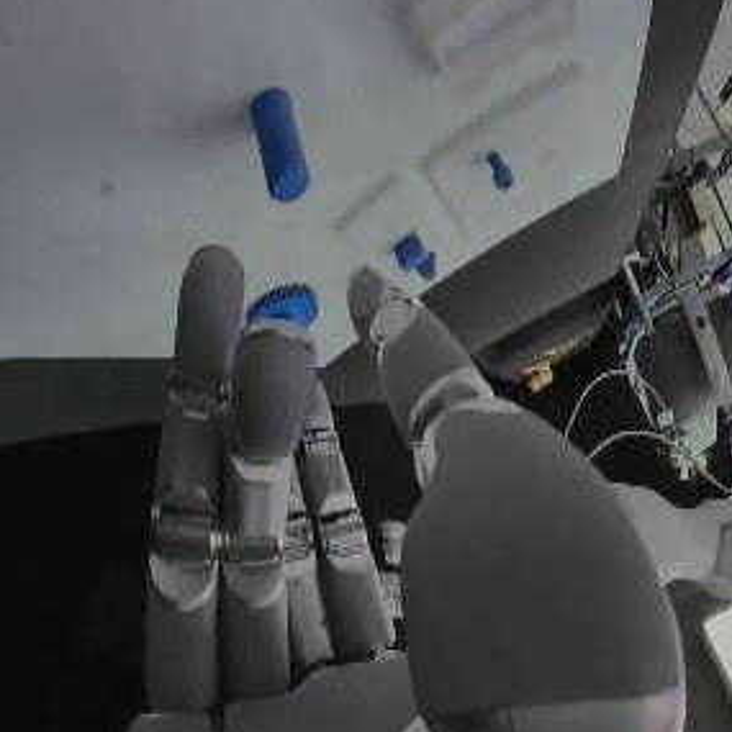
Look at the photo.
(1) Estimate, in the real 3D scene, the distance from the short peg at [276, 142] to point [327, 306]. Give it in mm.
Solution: 199 millimetres
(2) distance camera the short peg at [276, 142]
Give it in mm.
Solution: 120 millimetres
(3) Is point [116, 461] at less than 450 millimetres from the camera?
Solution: Yes
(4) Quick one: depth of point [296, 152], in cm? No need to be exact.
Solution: 12 centimetres
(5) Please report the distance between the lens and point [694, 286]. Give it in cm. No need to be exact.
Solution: 92 centimetres
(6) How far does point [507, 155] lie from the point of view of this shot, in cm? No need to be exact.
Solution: 22 centimetres
